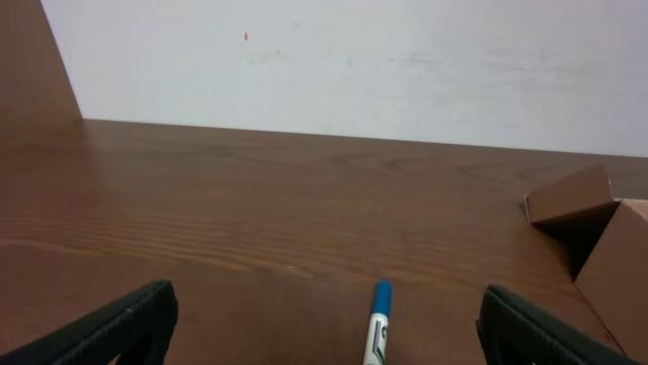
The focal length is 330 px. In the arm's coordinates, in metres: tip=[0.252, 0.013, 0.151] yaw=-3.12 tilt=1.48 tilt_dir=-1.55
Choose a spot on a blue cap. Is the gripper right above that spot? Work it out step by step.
Blue cap: pixel (383, 287)
Spot straight below the gripper: below the image
Error right in the image: about 0.058 m
Error up in the image: about 0.148 m
Image right, in the arm's axes = (cos(yaw), sin(yaw)) = (cos(-3.12), sin(-3.12)) = (-1.000, -0.022)
Image up, in the arm's axes = (-sin(yaw), cos(yaw)) = (0.022, -1.000)
Move = error right * image right + error up * image up = 0.058 * (-1.000, -0.022) + 0.148 * (0.022, -1.000) = (-0.055, -0.149) m
New position = tip + move = (0.252, 0.013) + (-0.055, -0.149) = (0.197, -0.136) m
Length of the move = sqrt((-0.055)^2 + (-0.149)^2) = 0.159 m
Lined up (within 0.02 m)? 0.159 >= 0.02, so no
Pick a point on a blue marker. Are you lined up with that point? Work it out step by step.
Blue marker: pixel (379, 322)
Spot straight below the gripper: below the image
Error right in the image: about 0.048 m
Error up in the image: about 0.105 m
Image right, in the arm's axes = (cos(yaw), sin(yaw)) = (cos(-3.12), sin(-3.12)) = (-1.000, -0.022)
Image up, in the arm's axes = (-sin(yaw), cos(yaw)) = (0.022, -1.000)
Move = error right * image right + error up * image up = 0.048 * (-1.000, -0.022) + 0.105 * (0.022, -1.000) = (-0.046, -0.106) m
New position = tip + move = (0.252, 0.013) + (-0.046, -0.106) = (0.206, -0.093) m
Length of the move = sqrt((-0.046)^2 + (-0.106)^2) = 0.116 m
Lined up (within 0.02 m)? 0.116 >= 0.02, so no
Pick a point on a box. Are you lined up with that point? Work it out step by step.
Box: pixel (561, 211)
Spot straight below the gripper: below the image
Error right in the image: about 0.253 m
Error up in the image: about 0.218 m
Image right, in the arm's axes = (cos(yaw), sin(yaw)) = (cos(-3.12), sin(-3.12)) = (-1.000, -0.022)
Image up, in the arm's axes = (-sin(yaw), cos(yaw)) = (0.022, -1.000)
Move = error right * image right + error up * image up = 0.253 * (-1.000, -0.022) + 0.218 * (0.022, -1.000) = (-0.248, -0.224) m
New position = tip + move = (0.252, 0.013) + (-0.248, -0.224) = (0.004, -0.211) m
Length of the move = sqrt((-0.248)^2 + (-0.224)^2) = 0.334 m
Lined up (within 0.02 m)? 0.334 >= 0.02, so no
